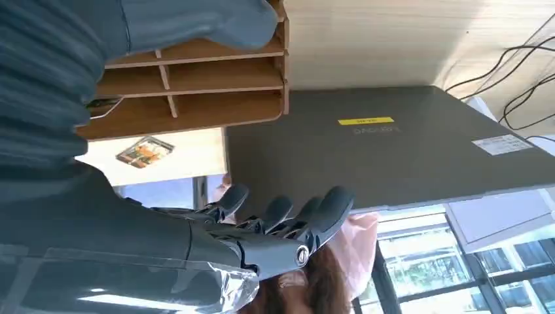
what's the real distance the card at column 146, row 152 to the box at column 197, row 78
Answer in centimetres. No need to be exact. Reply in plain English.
32 cm
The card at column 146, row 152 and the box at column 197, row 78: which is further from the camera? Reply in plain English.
The card, it's more distant.
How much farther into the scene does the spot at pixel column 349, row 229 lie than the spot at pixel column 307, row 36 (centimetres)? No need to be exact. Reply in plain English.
Roughly 41 cm.
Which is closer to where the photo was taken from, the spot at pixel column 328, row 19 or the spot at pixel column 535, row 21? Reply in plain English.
The spot at pixel column 328, row 19 is the nearer one.
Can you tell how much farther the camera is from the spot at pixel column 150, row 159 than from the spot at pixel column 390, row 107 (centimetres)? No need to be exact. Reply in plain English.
The gap is 14 cm.
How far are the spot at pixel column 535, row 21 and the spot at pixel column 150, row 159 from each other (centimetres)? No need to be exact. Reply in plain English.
Just about 65 cm.
